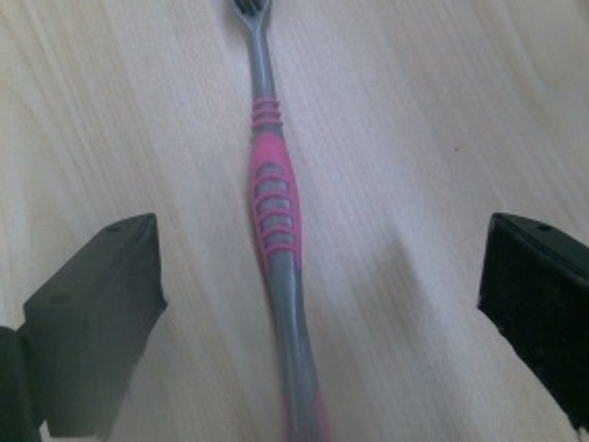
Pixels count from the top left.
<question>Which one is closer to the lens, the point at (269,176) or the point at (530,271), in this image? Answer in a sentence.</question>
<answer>Between the point at (269,176) and the point at (530,271), the one more in the foreground is the point at (530,271).</answer>
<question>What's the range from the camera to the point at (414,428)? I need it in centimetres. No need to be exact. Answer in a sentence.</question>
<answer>The depth at the point at (414,428) is 13 centimeters.</answer>
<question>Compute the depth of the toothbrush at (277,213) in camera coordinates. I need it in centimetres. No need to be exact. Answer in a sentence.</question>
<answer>The distance between the lens and the toothbrush at (277,213) is 12 centimeters.</answer>
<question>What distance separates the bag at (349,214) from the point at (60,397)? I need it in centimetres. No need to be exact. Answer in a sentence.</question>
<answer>I don't see the bag anywhere in the frame.</answer>
